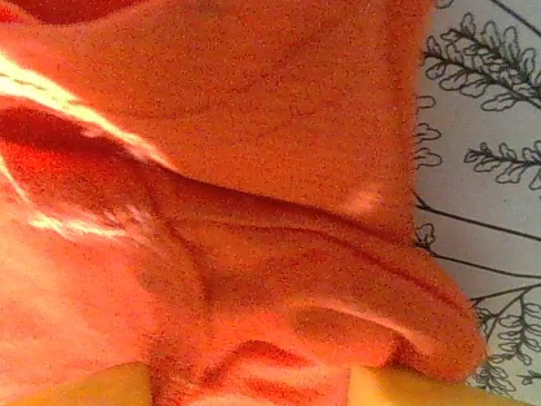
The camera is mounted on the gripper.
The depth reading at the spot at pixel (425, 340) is 3.2 in.
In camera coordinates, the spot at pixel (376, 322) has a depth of 3.2 in.
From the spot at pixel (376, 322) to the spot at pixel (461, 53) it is 1.7 in.
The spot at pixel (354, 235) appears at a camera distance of 3.1 in.
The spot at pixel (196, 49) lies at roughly 2.6 in from the camera.
